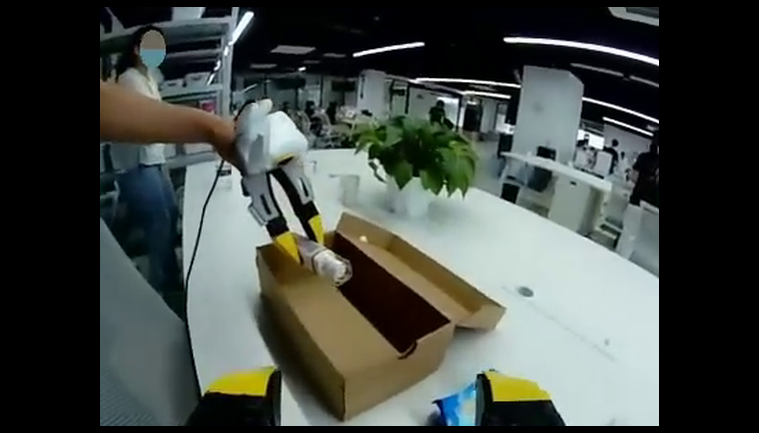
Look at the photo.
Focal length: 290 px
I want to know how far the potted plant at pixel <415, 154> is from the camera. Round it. 30 inches.
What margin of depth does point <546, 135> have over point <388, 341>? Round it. 171 inches.
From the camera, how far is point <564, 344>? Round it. 15 inches.
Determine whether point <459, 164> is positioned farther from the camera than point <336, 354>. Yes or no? Yes.
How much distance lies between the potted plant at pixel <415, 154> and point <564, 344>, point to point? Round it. 23 inches.
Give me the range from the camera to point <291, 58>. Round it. 221 inches.
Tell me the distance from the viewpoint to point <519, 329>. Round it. 17 inches.
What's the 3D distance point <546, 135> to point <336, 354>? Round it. 225 inches.
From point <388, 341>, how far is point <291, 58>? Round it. 265 inches.
